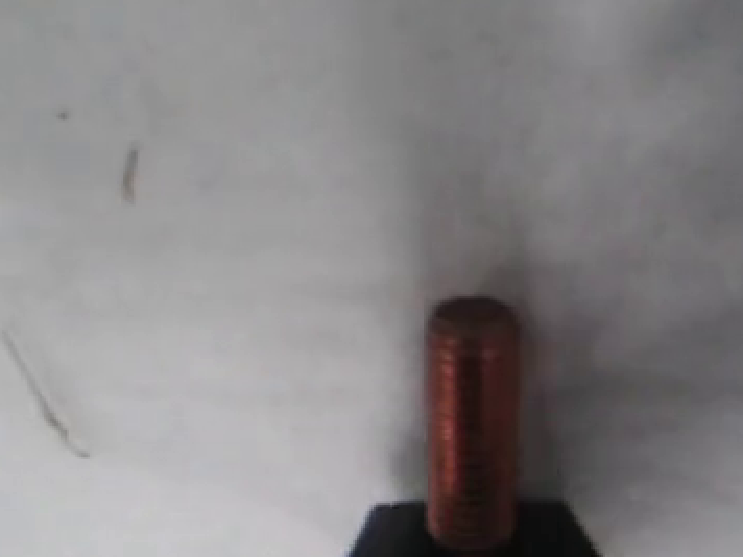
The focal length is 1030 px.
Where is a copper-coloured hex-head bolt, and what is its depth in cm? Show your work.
Pixel: (472, 347)
Edge pixels: (472, 297), (472, 549)
Apparent size = 549 − 297 = 252 px
Real size ≈ 2.6 cm
Distance = focal length × real size / apparent size = 1030 × 2.6 / 252 = 10.6 cm
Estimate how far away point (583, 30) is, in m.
0.09
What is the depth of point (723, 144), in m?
0.09
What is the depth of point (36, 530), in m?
0.15
